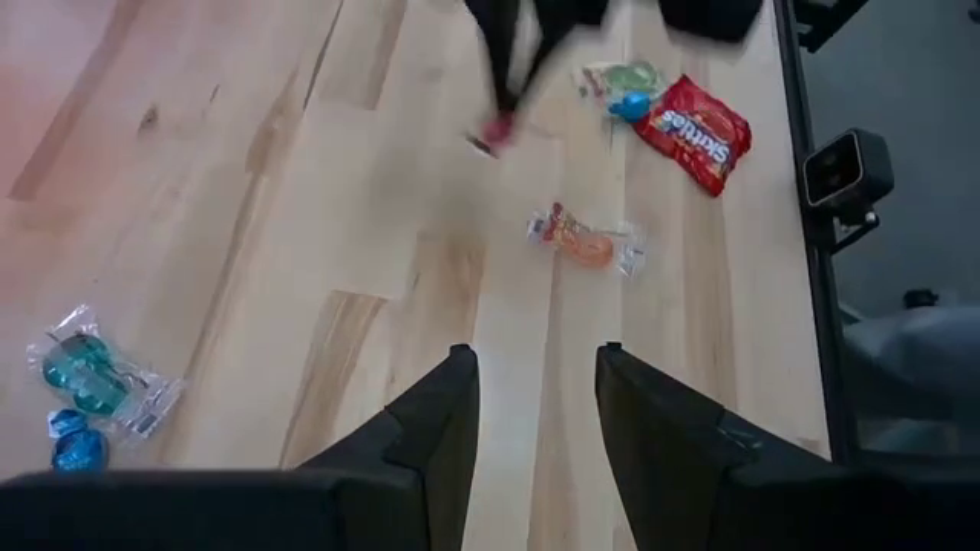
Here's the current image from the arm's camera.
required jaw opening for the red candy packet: 7.1 centimeters
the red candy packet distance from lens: 36.1 centimeters
